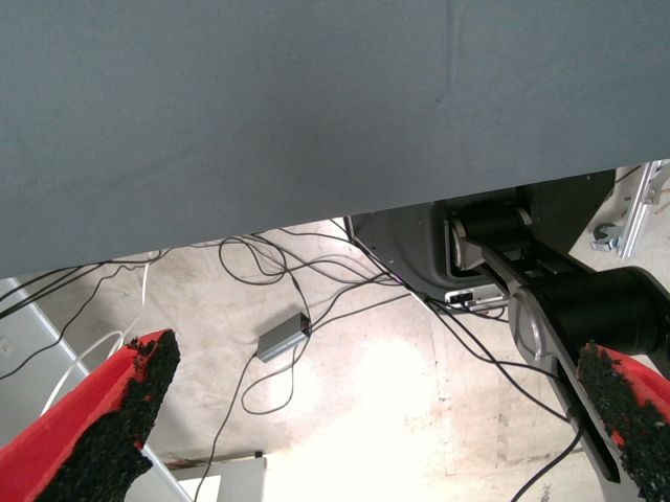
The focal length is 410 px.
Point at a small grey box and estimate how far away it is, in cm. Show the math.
Pixel: (291, 332)
Opposite edges: (257, 352), (308, 323)
Apparent span = √((308 - 257)² + (352 - 323)²) = 59 px
Physical span ≈ 23.9 cm
Distance = focal length × physical span / apparent span = 410 × 23.9 / 59 = 166.1 cm
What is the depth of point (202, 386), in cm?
179.7
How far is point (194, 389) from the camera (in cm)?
180.3
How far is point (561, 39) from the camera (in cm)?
23.2
